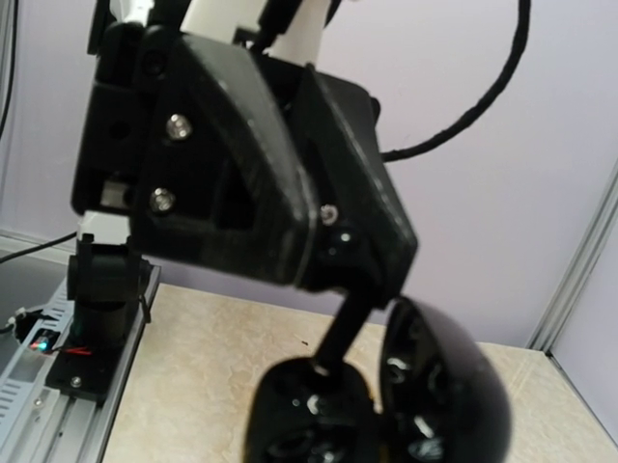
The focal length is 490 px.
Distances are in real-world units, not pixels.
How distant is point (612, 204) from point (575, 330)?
0.246 m

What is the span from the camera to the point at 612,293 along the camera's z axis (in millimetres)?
777

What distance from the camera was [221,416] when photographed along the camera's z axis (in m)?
0.527

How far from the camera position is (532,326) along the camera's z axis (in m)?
0.917

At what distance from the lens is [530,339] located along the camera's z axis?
0.928m

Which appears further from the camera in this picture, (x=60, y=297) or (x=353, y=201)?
(x=60, y=297)

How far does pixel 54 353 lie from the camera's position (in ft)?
1.740

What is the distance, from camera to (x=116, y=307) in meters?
0.542

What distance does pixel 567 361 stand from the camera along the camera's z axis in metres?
0.855

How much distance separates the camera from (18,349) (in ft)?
1.693

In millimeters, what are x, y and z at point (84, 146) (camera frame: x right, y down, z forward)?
(-65, -26, 139)

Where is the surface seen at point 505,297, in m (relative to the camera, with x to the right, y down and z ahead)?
(0.376, 0.123, 0.879)

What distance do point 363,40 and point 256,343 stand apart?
17.79 inches

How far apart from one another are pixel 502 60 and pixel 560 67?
10.5cm

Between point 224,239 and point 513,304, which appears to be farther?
point 513,304

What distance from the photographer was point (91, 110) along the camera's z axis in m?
0.135

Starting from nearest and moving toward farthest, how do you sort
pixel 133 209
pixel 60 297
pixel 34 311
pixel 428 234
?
pixel 133 209
pixel 34 311
pixel 60 297
pixel 428 234

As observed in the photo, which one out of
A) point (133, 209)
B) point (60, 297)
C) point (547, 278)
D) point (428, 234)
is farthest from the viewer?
point (547, 278)

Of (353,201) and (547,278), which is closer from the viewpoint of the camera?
(353,201)

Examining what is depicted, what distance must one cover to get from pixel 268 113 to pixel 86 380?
49.1 centimetres

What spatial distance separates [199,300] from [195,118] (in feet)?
2.069

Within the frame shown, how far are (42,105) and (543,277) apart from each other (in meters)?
0.899

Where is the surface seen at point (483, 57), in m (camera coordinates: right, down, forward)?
(0.268, -0.261, 0.691)
